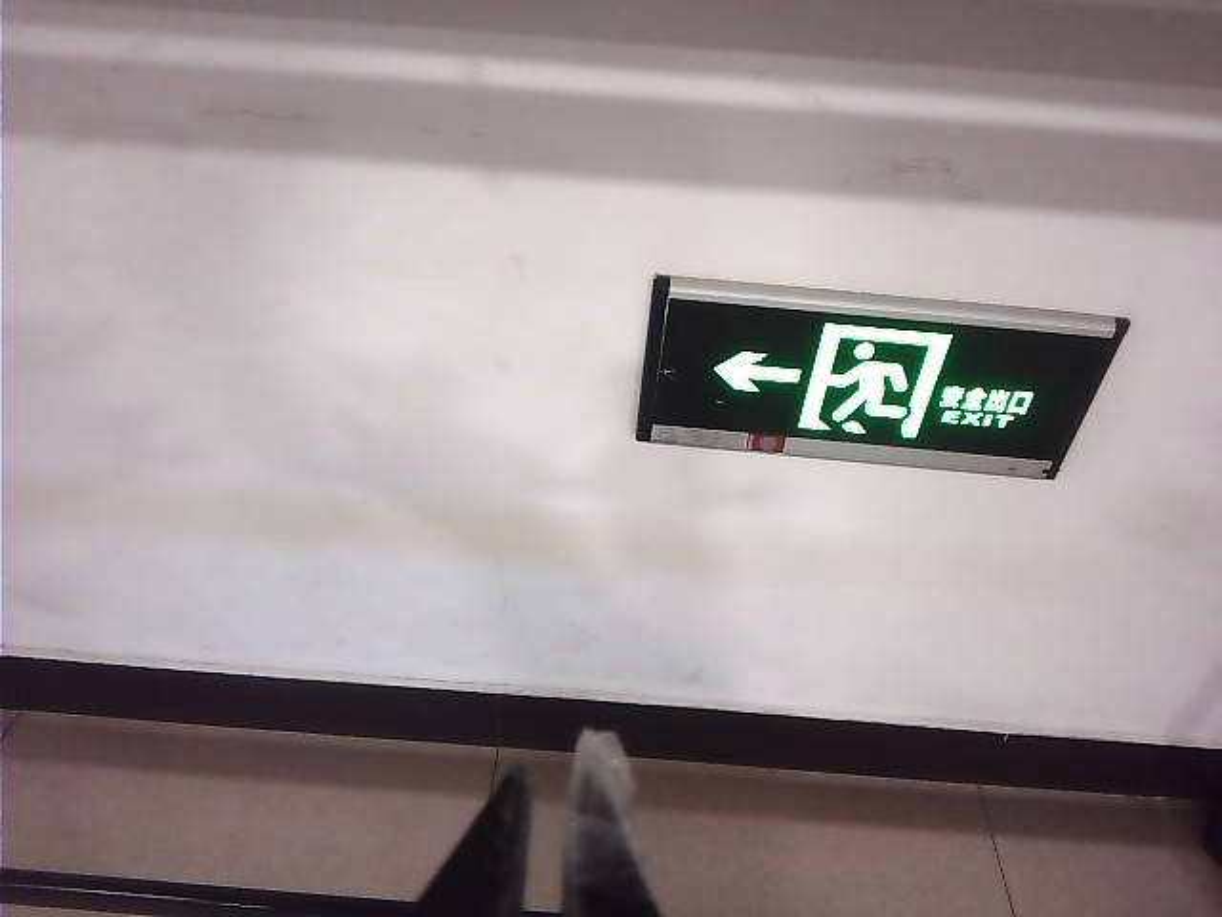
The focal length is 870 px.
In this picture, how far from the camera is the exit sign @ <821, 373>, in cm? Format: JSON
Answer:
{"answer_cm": 73}
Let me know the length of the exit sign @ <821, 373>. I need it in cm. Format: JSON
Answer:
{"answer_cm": 37}
